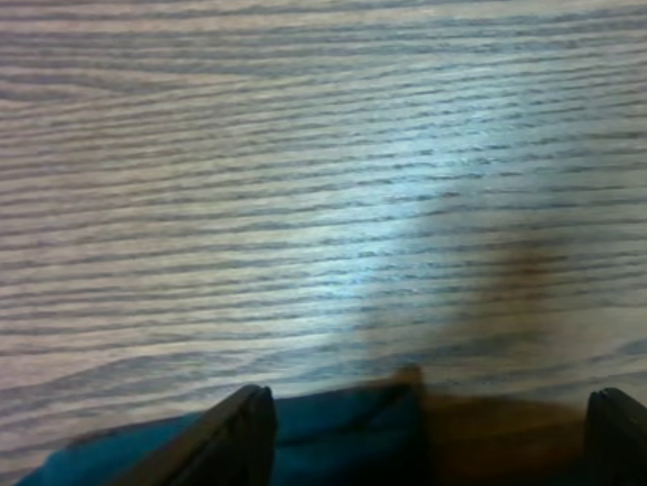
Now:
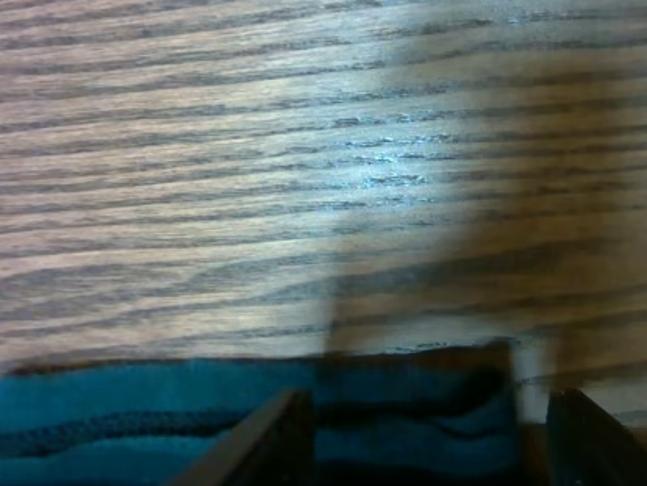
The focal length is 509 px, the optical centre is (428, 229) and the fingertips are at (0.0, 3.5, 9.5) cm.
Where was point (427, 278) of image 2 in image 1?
[418, 360]
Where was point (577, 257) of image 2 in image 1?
[519, 344]
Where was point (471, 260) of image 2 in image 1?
[448, 347]
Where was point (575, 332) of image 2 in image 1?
[521, 399]
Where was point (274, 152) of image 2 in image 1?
[317, 273]
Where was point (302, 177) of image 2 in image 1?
[335, 290]
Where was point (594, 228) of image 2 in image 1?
[530, 324]
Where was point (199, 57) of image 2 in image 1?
[273, 211]
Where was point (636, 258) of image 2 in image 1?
[559, 345]
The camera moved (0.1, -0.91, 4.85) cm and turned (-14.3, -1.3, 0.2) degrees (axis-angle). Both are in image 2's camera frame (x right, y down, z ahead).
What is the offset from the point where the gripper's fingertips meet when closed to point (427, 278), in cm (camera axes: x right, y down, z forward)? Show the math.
Same point in image 1: (418, 360)
Lens distortion: small
With the camera's turn undone = (418, 360) rotated by (14.3, 1.3, -0.2) degrees = (430, 230)
Parallax in y = 230 - 278 = -48 px
Pixels from centre = 230 - 229 = 1 px
Depth = (focal length * move down - pixels from centre * move ahead) / parallax = (509 * (-0.91) - 1 * 4.85) / (-48) = (-463.19 - 4.85) / (-48) = -468.04 / (-48) = 9.8 cm
Right of the camera = (x - centre x) * depth / focal length = (427 - 428) * 9.8 / 509 = 0.0 cm
Down from the camera = (y - centre y) * depth / focal length = (278 - 229) * 9.8 / 509 = 0.9 cm
Offset = (right, down, depth) - fingertips = (0.0, 0.9, 9.8) - (0.0, 3.5, 9.5) = (0.0, -2.6, 0.3) cm
If I closed now, would that point be between the fingertips? no
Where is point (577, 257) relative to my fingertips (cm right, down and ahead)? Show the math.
Same point in image 1: (519, 344)
Lens distortion: small
With the camera's turn undone = (519, 344) rotated by (14.3, 1.3, -0.2) degrees = (529, 215)
Parallax in x = 529 - 577 = -48 px
Pixels from centre = 529 - 428 = 101 px
Depth = (focal length * move right - pixels from centre * move ahead) / parallax = (509 * 0.1 - 101 * 4.85) / (-48) = (50.9 - 489.85) / (-48) = -438.95 / (-48) = 9.1 cm
Right of the camera = (x - centre x) * depth / focal length = (577 - 428) * 9.1 / 509 = 2.7 cm
Down from the camera = (y - centre y) * depth / focal length = (257 - 229) * 9.1 / 509 = 0.5 cm
Offset = (right, down, depth) - fingertips = (2.7, 0.5, 9.1) - (0.0, 3.5, 9.5) = (2.7, -3.0, -0.4) cm
If I closed now, would that point be between the fingertips? no
